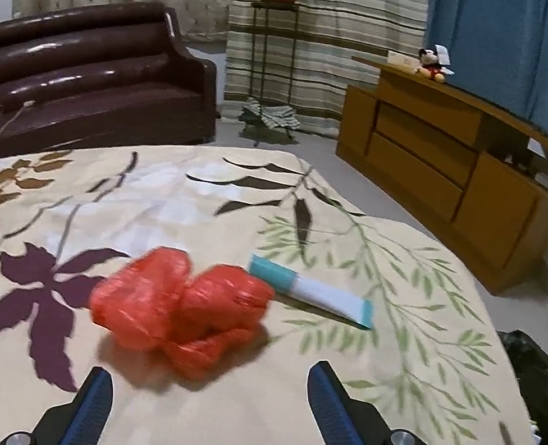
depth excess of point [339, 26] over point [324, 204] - 5.6 ft.
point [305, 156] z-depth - 7.0 ft.
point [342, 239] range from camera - 0.9 ft.
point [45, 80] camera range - 5.4 ft.
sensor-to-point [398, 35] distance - 6.6 ft.
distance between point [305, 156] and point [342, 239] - 6.2 ft.
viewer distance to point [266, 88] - 7.5 ft.
